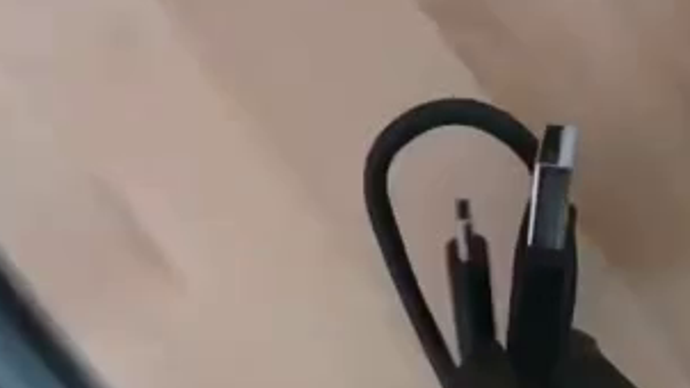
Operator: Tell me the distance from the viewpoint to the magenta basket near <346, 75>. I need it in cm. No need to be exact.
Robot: not in the image
Operator: plug visible? True or false?
Robot: true
